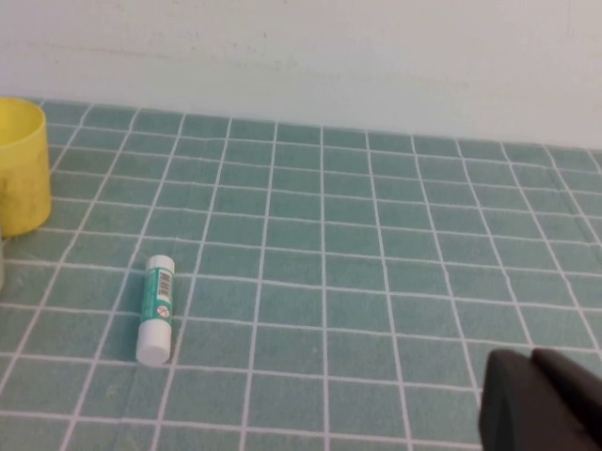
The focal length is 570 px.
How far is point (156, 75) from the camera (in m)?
0.57
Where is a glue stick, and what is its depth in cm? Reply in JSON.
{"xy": [156, 307], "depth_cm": 37.2}
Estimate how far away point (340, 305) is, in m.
0.42
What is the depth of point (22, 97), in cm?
58.2
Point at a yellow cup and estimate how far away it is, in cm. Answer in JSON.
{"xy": [21, 164], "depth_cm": 39.9}
